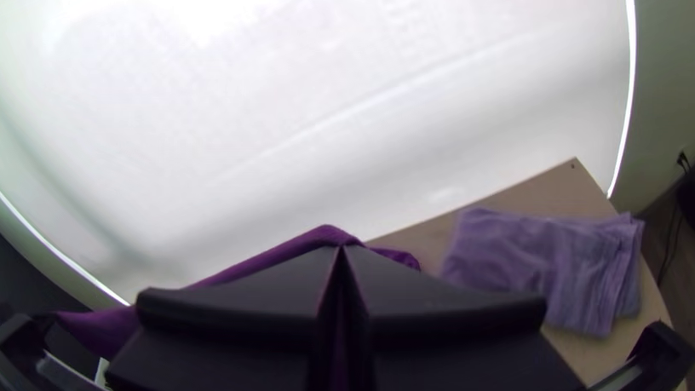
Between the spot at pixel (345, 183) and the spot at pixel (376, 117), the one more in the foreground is the spot at pixel (376, 117).
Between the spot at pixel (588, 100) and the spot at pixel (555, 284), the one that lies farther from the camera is the spot at pixel (588, 100).
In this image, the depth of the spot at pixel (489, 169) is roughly 52 centimetres.
